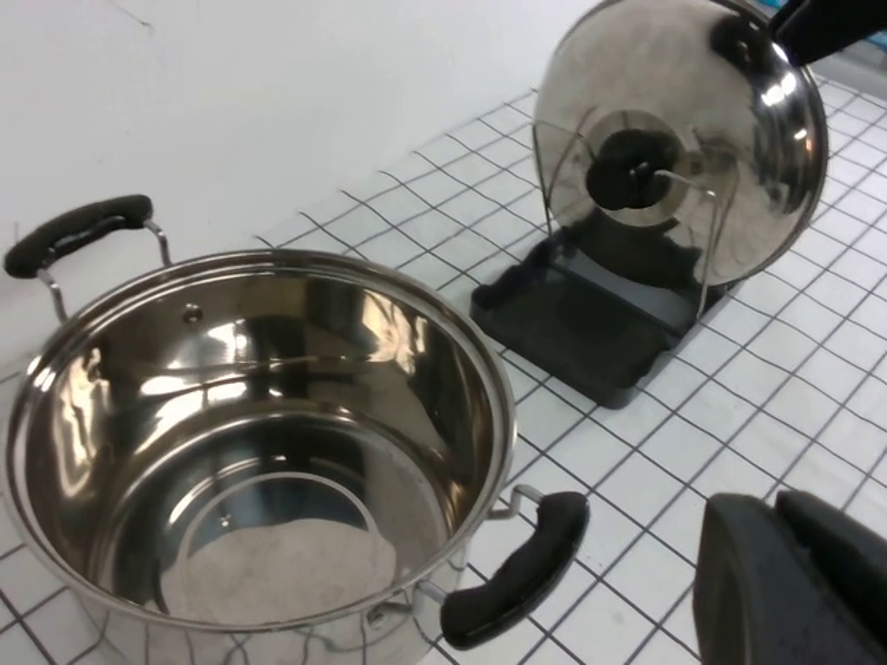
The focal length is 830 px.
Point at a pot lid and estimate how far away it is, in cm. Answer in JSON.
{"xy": [700, 117], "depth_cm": 50.4}
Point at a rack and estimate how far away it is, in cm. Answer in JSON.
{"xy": [582, 312], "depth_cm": 64.5}
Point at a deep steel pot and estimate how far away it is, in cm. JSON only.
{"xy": [251, 431], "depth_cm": 51.1}
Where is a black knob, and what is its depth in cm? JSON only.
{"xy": [631, 166], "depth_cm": 53.4}
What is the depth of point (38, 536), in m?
0.33
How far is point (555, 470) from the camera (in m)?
0.55
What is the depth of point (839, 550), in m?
0.09
